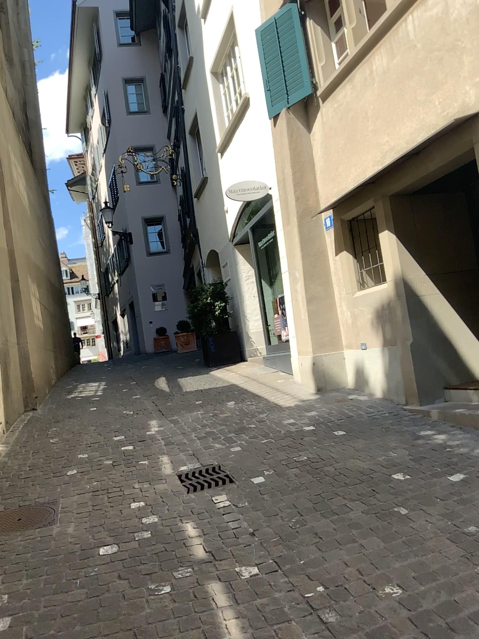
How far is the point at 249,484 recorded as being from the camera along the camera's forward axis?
151 inches

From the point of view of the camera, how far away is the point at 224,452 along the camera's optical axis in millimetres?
4621

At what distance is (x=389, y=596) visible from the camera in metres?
2.33

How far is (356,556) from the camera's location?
105 inches

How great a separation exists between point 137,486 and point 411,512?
6.52 feet

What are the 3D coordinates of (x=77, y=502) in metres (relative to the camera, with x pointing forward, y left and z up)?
(3.77, 1.16, -1.30)

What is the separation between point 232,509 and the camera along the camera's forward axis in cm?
344

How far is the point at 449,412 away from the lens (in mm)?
4840

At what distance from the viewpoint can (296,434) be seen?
4.83 metres

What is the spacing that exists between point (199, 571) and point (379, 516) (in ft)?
3.54

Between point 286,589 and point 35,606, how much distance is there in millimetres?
1182

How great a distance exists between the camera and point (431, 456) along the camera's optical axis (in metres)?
3.85

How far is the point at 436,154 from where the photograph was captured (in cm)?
454

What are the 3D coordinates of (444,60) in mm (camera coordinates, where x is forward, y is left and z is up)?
(4359, -1668, 2110)

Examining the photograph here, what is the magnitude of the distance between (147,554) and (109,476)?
4.80ft

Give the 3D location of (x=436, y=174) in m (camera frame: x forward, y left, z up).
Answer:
(4.78, -1.76, 1.28)
